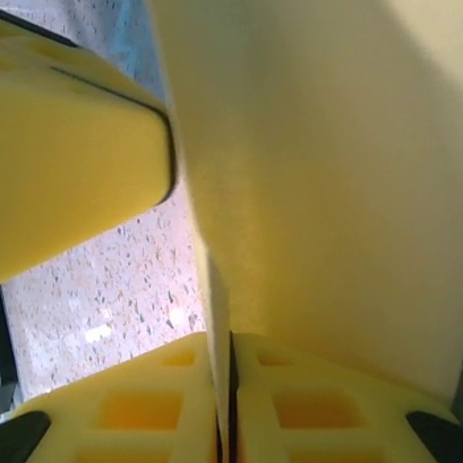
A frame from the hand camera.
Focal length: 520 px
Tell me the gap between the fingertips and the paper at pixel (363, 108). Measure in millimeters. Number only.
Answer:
51
